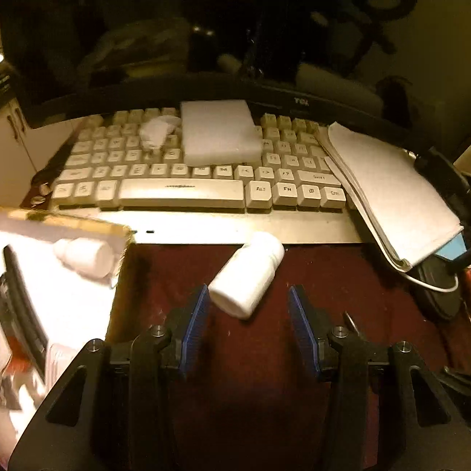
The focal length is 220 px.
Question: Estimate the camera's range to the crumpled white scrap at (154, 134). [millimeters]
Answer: 169 mm or so.

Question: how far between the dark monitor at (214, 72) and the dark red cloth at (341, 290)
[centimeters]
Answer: Approximately 23.2 cm.

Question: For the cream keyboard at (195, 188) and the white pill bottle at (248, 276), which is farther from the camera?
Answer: the cream keyboard

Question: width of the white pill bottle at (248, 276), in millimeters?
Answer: roughly 31 mm

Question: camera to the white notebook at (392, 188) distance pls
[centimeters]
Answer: Depth: 19.7 cm.

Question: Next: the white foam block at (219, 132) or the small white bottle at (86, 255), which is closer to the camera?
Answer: The small white bottle is closer.

